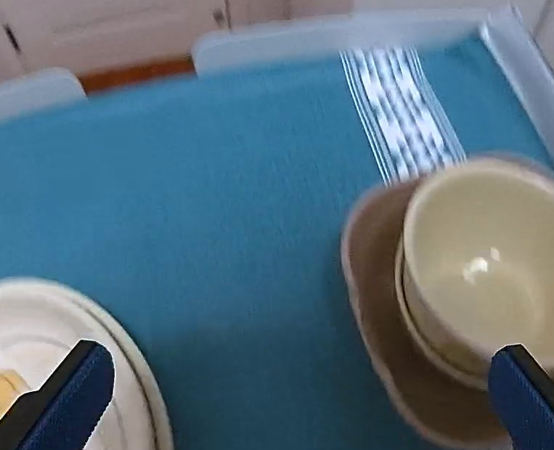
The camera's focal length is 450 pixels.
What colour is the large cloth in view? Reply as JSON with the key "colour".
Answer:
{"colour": "teal blue"}
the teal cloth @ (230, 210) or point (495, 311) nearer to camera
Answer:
Point (495, 311)
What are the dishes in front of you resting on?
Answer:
They are on a table covered with a cloth.
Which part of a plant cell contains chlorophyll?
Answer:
The chloroplasts
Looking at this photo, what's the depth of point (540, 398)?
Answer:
~0.075 meters
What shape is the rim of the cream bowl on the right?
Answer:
The rim of the bowl is round.
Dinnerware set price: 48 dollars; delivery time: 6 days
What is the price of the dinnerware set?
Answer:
48 dollars
